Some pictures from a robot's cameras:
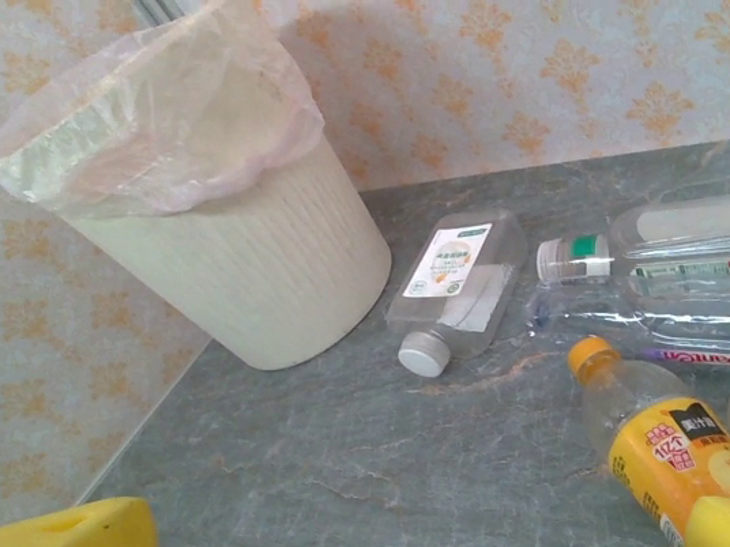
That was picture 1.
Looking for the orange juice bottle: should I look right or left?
right
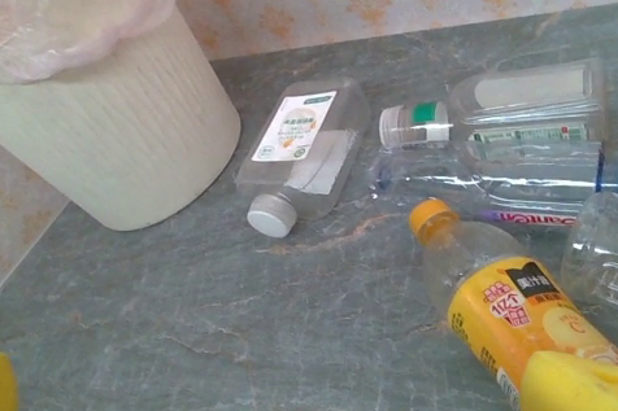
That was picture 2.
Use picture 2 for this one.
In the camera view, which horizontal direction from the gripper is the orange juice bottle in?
right
